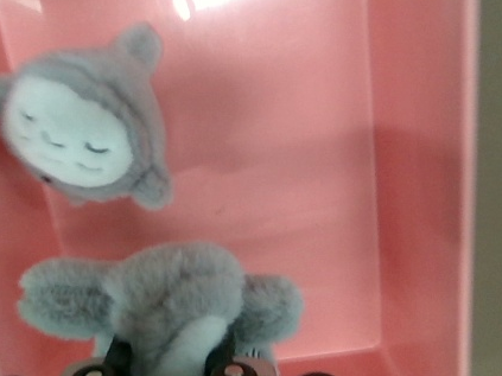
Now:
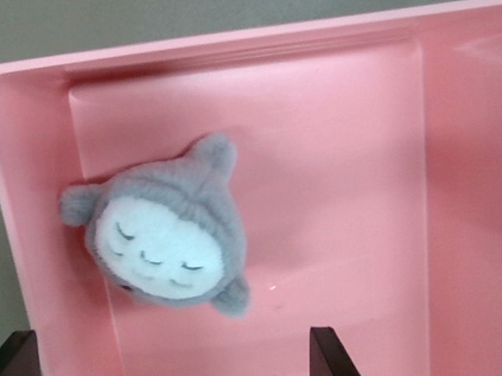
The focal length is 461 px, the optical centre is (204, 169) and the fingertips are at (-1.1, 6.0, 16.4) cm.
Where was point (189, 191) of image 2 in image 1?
[94, 72]
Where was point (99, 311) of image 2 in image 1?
[35, 214]
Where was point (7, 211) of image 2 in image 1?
out of view
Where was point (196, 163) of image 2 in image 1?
[110, 48]
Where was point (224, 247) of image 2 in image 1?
[129, 127]
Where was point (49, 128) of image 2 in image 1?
out of view
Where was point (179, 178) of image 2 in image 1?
[85, 59]
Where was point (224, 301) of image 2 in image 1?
[142, 191]
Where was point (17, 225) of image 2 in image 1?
out of view
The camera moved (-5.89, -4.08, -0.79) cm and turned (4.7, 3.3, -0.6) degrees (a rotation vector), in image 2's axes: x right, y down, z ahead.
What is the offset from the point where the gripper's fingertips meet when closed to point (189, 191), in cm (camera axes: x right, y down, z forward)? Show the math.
Same point in image 1: (94, 72)
Lens distortion: small
With the camera's turn undone = (94, 72) rotated by (-4.7, -3.3, 0.6) degrees = (68, 108)
Parallax in x = 68 - 189 = -121 px
Pixels from centre = 68 - 204 = -136 px
Depth = (focal length · move right - pixels from centre · move ahead) / parallax = (461 · (-5.89) - (-136) · (-0.79)) / (-121) = (-2715.29 - 107.44) / (-121) = -2822.73 / (-121) = 23.3 cm
Right of the camera = (x - centre x) · depth / focal length = (189 - 204) · 23.3 / 461 = -0.8 cm
Down from the camera = (y - centre y) · depth / focal length = (191 - 169) · 23.3 / 461 = 1.1 cm
From the fingertips = (right, down, depth) - fingertips = (-0.8, 1.1, 23.3) - (-1.1, 6.0, 16.4) = (0.3, -4.9, 6.9) cm
Between the fingers? no
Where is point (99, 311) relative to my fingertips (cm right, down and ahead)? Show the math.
Same point in image 1: (35, 214)
Lens distortion: small
With the camera's turn undone = (35, 214) rotated by (-4.7, -3.3, 0.6) degrees = (1, 252)
Parallax in x = 1 - 99 = -98 px
Pixels from centre = 1 - 204 = -203 px
Depth = (focal length · move right - pixels from centre · move ahead) / parallax = (461 · (-5.89) - (-203) · (-0.79)) / (-98) = (-2715.29 - 160.37) / (-98) = -2875.66 / (-98) = 29.3 cm
Right of the camera = (x - centre x) · depth / focal length = (99 - 204) · 29.3 / 461 = -6.7 cm
Down from the camera = (y - centre y) · depth / focal length = (311 - 169) · 29.3 / 461 = 9.0 cm
From the fingertips = (right, down, depth) - fingertips = (-6.7, 9.0, 29.3) - (-1.1, 6.0, 16.4) = (-5.6, 3.0, 12.9) cm
Between the fingers? no
